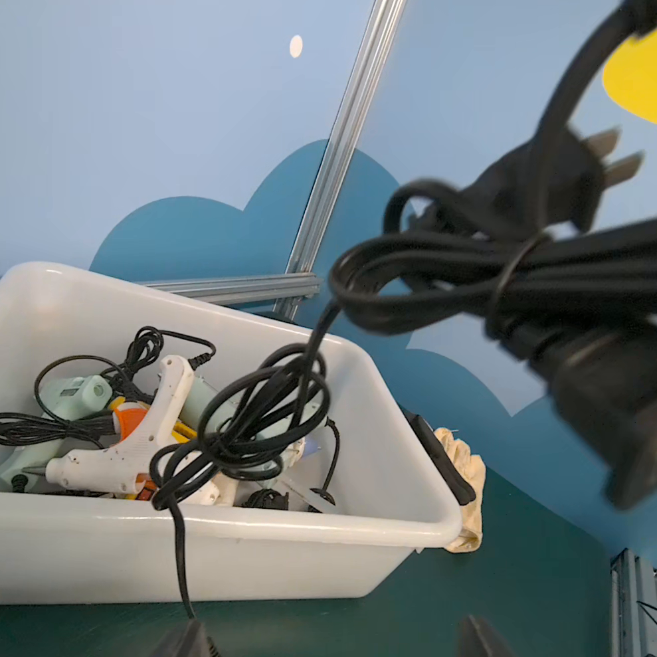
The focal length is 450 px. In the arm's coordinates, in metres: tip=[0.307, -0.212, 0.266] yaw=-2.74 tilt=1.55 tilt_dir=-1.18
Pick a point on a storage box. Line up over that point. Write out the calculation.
Storage box: at (29, 549)
Spot straight below the gripper: below the image
Offset right in the image ≈ -0.120 m
Offset up in the image ≈ 0.114 m
Image right, in the arm's axes = (cos(yaw), sin(yaw)) = (cos(-2.74), sin(-2.74)) = (-0.920, -0.391)
Image up, in the arm's axes = (-sin(yaw), cos(yaw)) = (0.391, -0.920)
Move = offset right × image right + offset up × image up = -0.120 × (-0.920, -0.391) + 0.114 × (0.391, -0.920) = (0.155, -0.058) m
New position = tip + move = (0.307, -0.212) + (0.155, -0.058) = (0.462, -0.270) m
Distance to move = √(0.155² + (-0.058)²) = 0.165 m
Lined up already (within 0.02 m)? 0.165 ≥ 0.02, so no
